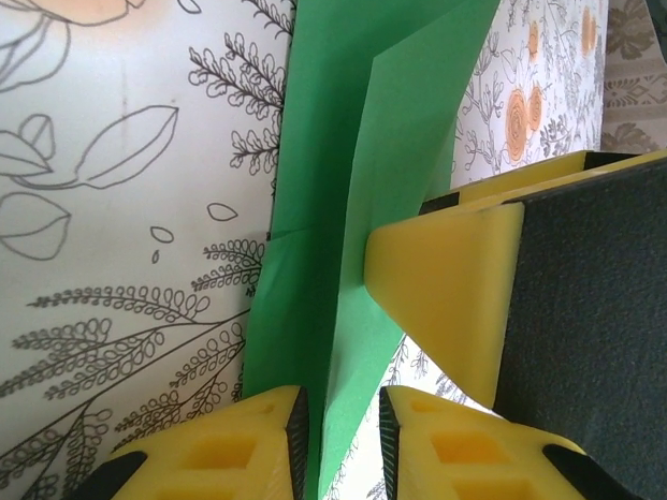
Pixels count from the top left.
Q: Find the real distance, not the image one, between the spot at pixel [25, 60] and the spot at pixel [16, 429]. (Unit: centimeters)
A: 5.1 centimeters
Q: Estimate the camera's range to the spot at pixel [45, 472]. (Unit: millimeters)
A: 62 millimeters
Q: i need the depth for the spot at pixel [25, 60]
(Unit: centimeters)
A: 5.5 centimeters
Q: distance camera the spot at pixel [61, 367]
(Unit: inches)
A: 2.5 inches
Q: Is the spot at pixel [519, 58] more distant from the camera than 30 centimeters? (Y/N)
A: N
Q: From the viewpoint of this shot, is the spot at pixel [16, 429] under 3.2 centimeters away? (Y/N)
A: N
